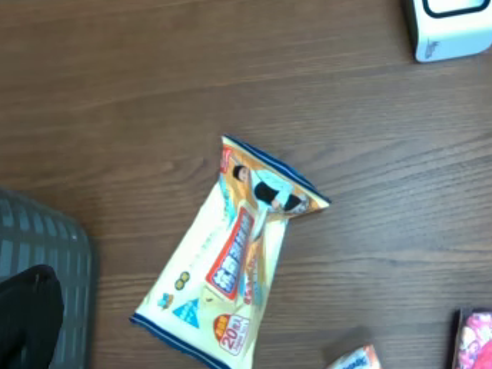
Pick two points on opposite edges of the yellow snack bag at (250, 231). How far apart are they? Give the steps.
Real size ≈ 21.0 cm
Edges: (188, 353), (284, 165)
Size in the image = sqrt((284 - 188)^2 + (353 - 165)^2) = 211 px
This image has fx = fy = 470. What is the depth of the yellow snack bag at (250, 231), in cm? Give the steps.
Distance from the camera = focal length * real size / size in the image = 470 * 21.0 / 211 = 46.8 cm
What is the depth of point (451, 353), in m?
0.462
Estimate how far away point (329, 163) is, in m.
0.529
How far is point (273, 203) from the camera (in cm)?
46.5
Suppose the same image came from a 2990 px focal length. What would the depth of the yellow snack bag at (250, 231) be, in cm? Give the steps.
Distance from the camera = focal length * real size / size in the image = 2990 * 21.0 / 211 = 297.6 cm
